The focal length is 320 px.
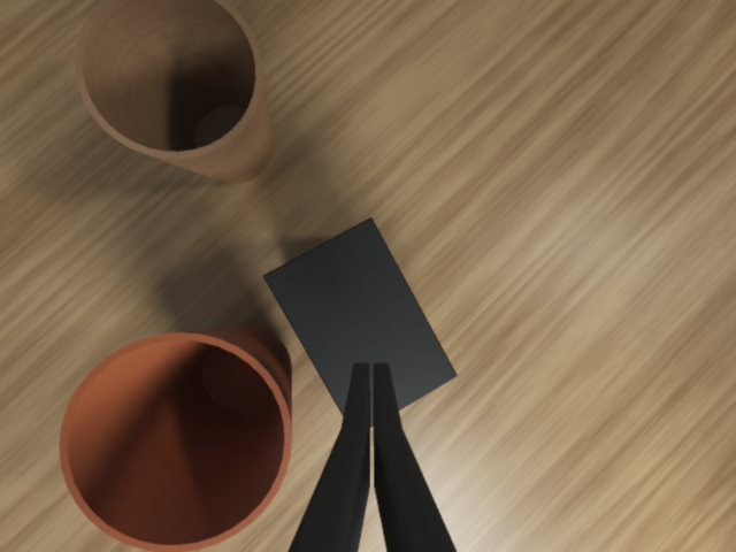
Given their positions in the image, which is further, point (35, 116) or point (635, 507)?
point (635, 507)

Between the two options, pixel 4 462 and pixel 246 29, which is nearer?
pixel 246 29

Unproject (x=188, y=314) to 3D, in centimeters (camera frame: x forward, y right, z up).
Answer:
(21.3, -12.1, -2.6)

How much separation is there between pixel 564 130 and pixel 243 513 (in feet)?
1.00

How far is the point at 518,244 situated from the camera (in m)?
0.23

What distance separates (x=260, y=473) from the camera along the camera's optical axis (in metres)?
0.15

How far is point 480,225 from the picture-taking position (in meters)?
0.23

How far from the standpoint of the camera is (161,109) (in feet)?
0.58

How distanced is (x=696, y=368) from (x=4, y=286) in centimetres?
49.8

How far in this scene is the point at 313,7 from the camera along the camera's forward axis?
21.7 centimetres

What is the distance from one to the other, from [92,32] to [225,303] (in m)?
0.15

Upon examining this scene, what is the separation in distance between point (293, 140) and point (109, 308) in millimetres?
165

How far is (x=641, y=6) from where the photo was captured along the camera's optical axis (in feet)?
0.79

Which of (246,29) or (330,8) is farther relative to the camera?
(330,8)

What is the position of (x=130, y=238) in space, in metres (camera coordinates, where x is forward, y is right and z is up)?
(0.209, -0.157, 0.025)

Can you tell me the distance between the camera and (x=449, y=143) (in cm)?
22.8

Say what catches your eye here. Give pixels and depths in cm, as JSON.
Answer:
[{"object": "box", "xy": [359, 315], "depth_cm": 14.7}, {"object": "cup", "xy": [181, 437], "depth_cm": 17.4}]

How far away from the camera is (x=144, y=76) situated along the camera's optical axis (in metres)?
0.16
